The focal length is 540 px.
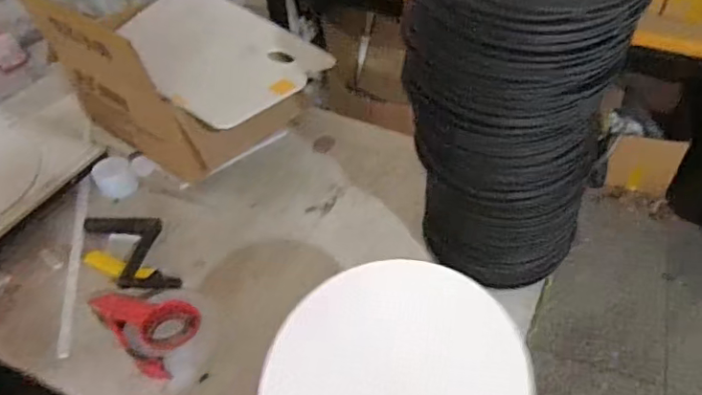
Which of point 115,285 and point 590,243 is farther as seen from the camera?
point 590,243

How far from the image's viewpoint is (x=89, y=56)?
0.988m

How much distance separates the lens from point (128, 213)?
3.380 feet

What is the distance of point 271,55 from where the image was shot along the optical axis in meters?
1.026

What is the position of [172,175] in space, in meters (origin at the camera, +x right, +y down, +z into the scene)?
(-0.331, -0.043, 1.092)

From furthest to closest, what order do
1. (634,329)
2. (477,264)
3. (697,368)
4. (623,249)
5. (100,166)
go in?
(623,249) → (634,329) → (697,368) → (100,166) → (477,264)

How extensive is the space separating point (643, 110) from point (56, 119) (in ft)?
5.844

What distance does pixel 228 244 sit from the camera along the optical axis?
3.135 feet

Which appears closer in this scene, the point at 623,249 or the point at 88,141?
the point at 88,141

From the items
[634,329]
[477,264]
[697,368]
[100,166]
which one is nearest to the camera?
[477,264]

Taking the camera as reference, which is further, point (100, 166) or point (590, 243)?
point (590, 243)

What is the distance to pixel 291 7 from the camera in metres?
2.050

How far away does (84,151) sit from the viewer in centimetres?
109.7

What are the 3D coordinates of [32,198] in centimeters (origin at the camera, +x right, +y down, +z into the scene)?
(-53.5, 0.1, 101.4)

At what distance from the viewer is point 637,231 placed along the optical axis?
1.874 metres

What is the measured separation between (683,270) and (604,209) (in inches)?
13.95

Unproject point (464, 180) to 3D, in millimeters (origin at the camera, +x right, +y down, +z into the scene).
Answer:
(158, -24, 721)

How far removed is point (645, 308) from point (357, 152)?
4.203ft

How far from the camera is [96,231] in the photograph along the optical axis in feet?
3.266

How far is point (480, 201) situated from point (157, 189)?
63.0 centimetres

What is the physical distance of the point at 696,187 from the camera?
175.3cm

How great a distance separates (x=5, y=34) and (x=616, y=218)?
2115mm

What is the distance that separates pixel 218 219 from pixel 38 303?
286 mm
